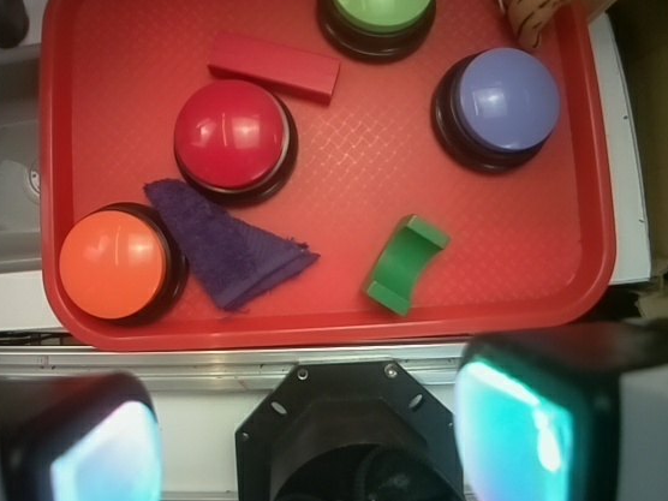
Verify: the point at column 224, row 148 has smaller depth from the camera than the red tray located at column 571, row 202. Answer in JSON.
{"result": true}
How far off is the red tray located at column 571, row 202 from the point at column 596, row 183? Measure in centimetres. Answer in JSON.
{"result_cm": 2.2}
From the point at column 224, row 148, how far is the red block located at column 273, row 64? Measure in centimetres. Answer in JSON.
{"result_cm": 7.6}
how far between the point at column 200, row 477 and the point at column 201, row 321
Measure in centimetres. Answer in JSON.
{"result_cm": 11.1}
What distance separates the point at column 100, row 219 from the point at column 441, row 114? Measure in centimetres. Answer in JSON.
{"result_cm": 23.9}
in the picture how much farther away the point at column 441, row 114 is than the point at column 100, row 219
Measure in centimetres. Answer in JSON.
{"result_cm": 4.0}
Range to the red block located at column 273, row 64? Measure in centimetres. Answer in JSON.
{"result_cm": 27.2}
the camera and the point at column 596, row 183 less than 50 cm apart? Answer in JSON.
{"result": true}
